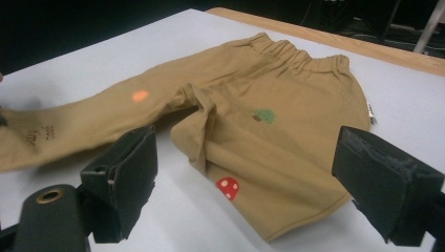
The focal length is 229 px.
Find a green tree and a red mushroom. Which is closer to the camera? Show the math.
Green tree: pixel (264, 114), depth: about 27.6 cm
Red mushroom: pixel (227, 188), depth: about 19.5 cm
Depths: 19.5 < 27.6
Answer: red mushroom
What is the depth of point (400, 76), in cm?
32.1
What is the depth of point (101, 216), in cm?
6.5
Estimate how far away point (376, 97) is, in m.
0.29
